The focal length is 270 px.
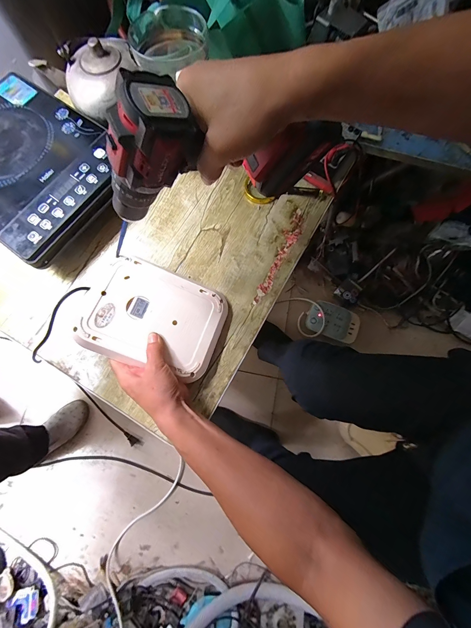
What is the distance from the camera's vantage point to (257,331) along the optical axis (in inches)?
18.74

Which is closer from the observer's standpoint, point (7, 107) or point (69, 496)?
point (7, 107)

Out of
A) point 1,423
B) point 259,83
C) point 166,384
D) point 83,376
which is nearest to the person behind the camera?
point 259,83

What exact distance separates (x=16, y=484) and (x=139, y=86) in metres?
1.132

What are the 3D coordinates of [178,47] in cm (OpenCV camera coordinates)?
(-9.2, -43.2, 43.4)

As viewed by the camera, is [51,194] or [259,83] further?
[51,194]

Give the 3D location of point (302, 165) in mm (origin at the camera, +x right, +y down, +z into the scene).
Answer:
(84, -186, 336)

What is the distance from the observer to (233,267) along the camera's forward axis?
1.644 feet

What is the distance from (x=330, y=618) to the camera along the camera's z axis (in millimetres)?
255

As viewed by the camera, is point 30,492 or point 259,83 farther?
point 30,492

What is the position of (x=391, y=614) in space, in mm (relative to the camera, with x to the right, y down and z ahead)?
(134, 257, 229)

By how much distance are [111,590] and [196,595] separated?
23.6 centimetres

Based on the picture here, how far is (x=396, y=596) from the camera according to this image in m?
0.239

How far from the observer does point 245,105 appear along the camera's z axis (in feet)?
0.695

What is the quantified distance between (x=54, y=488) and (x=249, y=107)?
3.609ft

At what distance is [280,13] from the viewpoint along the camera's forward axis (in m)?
0.435

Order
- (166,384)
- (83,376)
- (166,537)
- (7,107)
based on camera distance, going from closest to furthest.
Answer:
(166,384)
(83,376)
(7,107)
(166,537)

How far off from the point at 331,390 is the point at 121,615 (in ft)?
2.802

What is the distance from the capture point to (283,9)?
42.7 cm

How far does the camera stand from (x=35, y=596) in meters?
0.749

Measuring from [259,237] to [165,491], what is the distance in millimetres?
812

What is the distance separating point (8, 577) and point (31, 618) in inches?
4.93

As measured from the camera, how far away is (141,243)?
0.509 m
